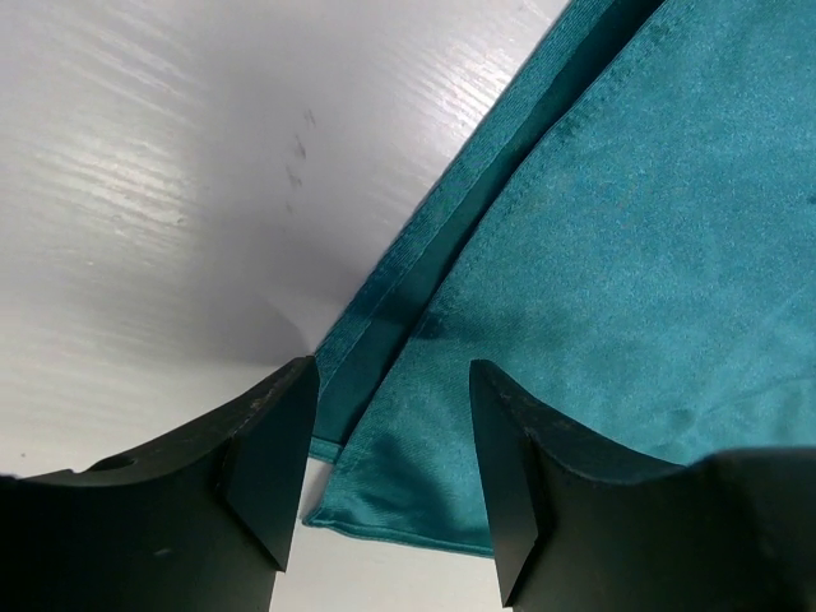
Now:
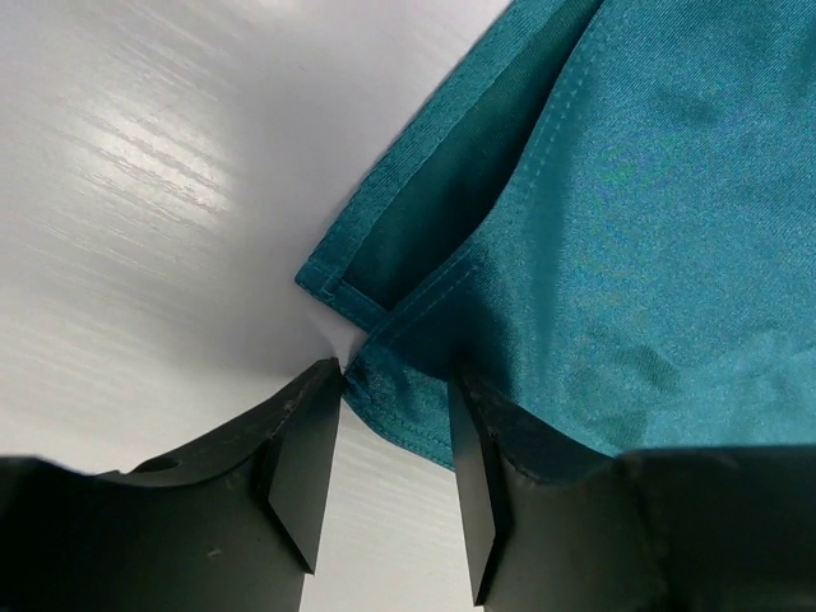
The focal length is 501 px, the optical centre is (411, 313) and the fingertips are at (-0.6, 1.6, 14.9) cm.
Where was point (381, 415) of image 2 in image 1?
[351, 516]
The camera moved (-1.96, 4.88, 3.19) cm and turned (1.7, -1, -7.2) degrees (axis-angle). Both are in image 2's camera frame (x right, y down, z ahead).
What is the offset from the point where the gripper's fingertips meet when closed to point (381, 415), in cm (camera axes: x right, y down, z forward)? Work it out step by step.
Match in image 1: (351, 516)
Lens distortion: small
With the camera's turn undone = (351, 516) rotated by (-1.7, 1, 7.2) degrees = (333, 524)
Disparity in y = 524 - 415 = 109 px
Pixels from centre = 524 - 313 = 211 px
Depth = (focal length × move down - pixels from centre × move ahead) / disparity = (501 × 4.88 - 211 × 3.19) / 109 = (2444.88 - 673.09) / 109 = 1771.79 / 109 = 16.3 cm
Right of the camera = (x - centre x) × depth / focal length = (381 - 411) × 16.3 / 501 = -1.0 cm
Down from the camera = (y - centre y) × depth / focal length = (415 - 313) × 16.3 / 501 = 3.3 cm
From the fingertips = (right, down, depth) - fingertips = (-1.0, 3.3, 16.3) - (-0.6, 1.6, 14.9) = (-0.4, 1.7, 1.4) cm
Between the fingers? no
